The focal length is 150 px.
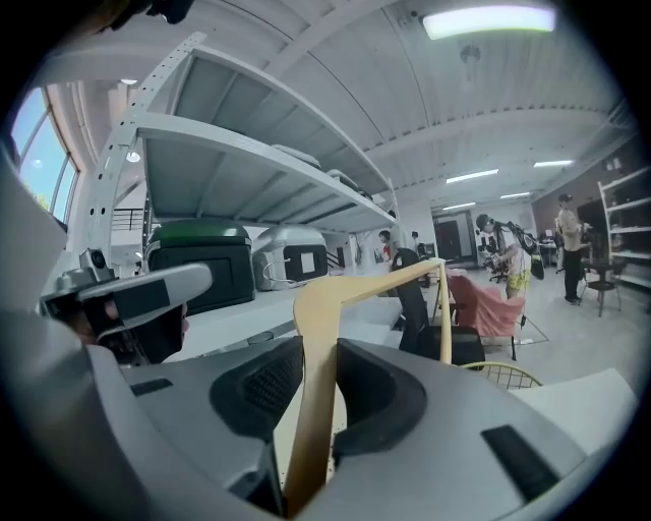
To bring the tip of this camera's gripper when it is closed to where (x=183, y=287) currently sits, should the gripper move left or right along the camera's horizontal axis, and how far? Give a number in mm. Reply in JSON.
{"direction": "left", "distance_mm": 99}

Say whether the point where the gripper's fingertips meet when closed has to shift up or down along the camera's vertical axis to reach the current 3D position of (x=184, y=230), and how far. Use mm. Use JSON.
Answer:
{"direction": "up", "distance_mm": 131}

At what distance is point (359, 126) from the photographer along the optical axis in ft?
5.363

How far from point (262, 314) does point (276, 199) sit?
0.571 meters

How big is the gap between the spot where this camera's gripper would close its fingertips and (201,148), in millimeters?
462

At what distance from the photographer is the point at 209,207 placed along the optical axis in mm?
585

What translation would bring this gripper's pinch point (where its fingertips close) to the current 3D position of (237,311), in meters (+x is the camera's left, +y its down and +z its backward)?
(0.172, 0.049, -0.183)

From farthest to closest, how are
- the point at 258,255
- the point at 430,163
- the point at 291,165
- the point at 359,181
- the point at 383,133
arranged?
the point at 430,163
the point at 383,133
the point at 359,181
the point at 258,255
the point at 291,165

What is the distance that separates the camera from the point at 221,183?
442 millimetres

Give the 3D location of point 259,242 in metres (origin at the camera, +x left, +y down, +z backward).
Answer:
(0.255, -0.083, -0.592)

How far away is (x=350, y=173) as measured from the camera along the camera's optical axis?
1.173 m

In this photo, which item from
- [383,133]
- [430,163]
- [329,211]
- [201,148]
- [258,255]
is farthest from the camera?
[430,163]

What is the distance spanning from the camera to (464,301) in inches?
41.78

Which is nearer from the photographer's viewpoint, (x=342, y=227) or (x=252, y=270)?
(x=252, y=270)

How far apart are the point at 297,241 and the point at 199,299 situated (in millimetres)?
385

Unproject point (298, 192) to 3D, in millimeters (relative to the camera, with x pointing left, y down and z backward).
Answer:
(109, -314, -645)

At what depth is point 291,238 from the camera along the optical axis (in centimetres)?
57.4

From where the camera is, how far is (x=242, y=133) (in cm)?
42.7

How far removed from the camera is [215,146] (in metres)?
0.249

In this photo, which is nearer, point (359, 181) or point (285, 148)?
point (285, 148)

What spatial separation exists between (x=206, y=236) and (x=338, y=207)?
74.0 cm

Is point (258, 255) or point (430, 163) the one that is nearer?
point (258, 255)

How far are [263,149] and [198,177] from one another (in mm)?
242

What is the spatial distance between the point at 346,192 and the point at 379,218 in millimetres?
653

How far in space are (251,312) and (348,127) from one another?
7.861 feet

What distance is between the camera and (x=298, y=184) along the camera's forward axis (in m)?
0.575

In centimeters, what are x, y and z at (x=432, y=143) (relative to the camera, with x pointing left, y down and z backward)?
(-184.5, -200.7, -186.7)
